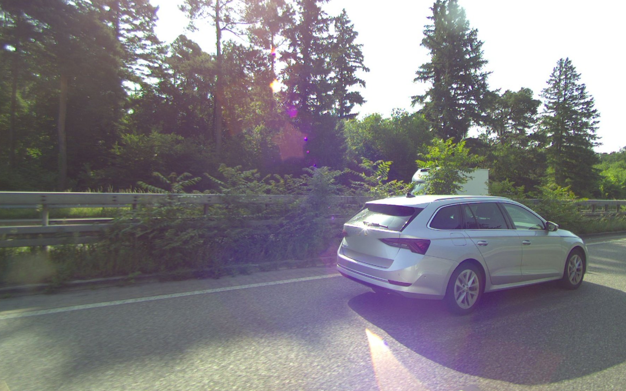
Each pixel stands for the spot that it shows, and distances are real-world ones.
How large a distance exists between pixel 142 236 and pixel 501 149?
52447mm

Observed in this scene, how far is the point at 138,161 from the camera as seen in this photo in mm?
30224

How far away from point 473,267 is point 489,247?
1.13 ft

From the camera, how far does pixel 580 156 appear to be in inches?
2600

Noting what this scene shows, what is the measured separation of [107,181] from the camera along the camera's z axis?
94.4ft

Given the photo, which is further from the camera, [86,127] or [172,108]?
[172,108]

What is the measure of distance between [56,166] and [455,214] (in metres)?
35.3

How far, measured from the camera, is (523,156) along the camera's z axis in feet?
171

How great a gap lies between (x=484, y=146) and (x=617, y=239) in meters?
40.6

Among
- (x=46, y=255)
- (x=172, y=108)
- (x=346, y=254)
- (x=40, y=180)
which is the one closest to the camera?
(x=346, y=254)

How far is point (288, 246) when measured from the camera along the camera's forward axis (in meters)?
3.15

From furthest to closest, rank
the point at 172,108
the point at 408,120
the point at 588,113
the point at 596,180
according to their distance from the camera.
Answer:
the point at 596,180 → the point at 588,113 → the point at 172,108 → the point at 408,120

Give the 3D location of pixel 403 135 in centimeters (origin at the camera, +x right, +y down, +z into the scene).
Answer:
(1029, -650, 3899)

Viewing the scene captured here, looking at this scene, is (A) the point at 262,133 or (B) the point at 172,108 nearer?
(A) the point at 262,133

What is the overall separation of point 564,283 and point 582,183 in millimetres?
76311

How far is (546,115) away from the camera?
64.4 m

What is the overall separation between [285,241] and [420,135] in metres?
44.6

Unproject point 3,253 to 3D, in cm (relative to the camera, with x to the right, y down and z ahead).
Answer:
(-456, 83, 528)

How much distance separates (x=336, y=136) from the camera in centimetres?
3604

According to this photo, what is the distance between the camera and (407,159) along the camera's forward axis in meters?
40.1

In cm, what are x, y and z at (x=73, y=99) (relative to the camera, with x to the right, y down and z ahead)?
(-2242, -867, 3311)

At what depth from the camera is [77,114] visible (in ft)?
116

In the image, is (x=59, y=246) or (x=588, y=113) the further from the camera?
(x=588, y=113)
